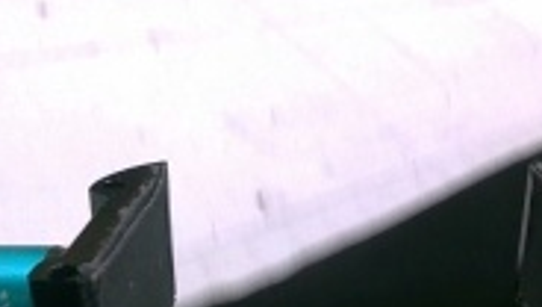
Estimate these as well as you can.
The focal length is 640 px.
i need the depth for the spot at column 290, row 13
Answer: 39.0 cm.
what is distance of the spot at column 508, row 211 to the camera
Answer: About 28.3 cm from the camera.
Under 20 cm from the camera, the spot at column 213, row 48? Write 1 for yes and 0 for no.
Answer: 0
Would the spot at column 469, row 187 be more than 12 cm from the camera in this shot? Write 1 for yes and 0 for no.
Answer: 1
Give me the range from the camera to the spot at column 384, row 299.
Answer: Looks like 22.7 cm.
